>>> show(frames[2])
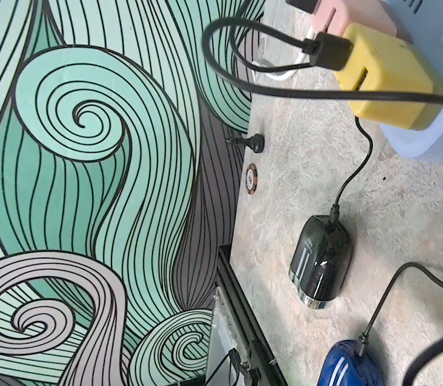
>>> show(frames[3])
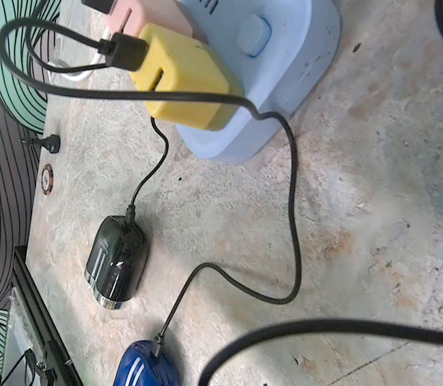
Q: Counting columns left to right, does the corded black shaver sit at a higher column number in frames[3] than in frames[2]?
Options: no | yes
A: no
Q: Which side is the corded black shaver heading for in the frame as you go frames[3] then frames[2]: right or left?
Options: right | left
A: right
